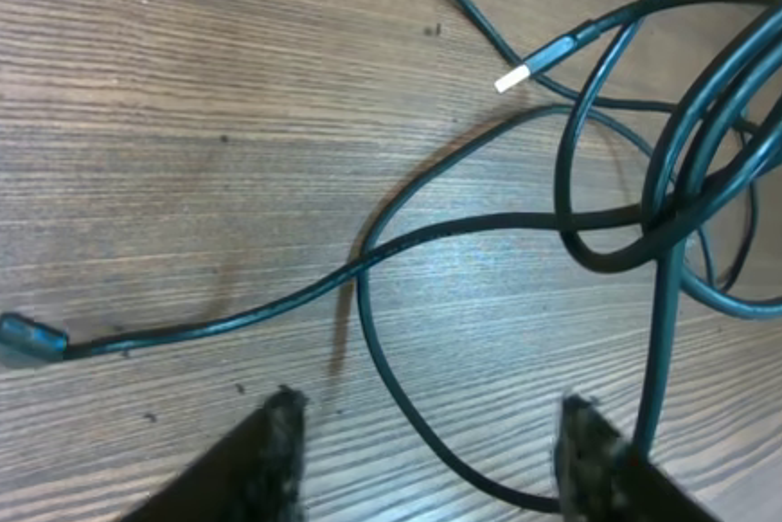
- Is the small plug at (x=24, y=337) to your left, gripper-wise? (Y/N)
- Y
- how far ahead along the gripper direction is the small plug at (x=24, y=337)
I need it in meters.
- approx. 0.084 m
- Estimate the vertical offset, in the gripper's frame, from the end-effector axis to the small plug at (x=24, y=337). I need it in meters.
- down 0.049 m
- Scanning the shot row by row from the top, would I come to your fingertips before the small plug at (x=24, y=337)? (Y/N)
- N
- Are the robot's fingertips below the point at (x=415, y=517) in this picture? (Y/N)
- N
